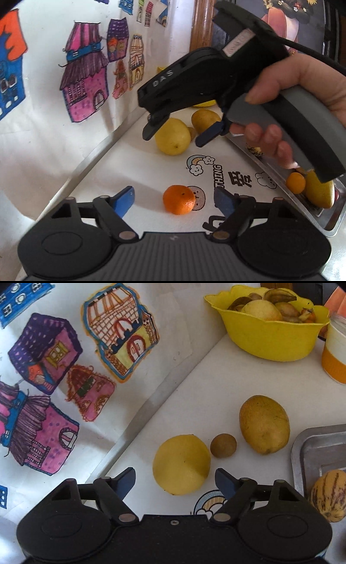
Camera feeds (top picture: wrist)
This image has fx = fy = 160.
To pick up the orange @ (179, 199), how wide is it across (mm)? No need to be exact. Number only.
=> 33
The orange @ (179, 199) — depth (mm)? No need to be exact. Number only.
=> 149
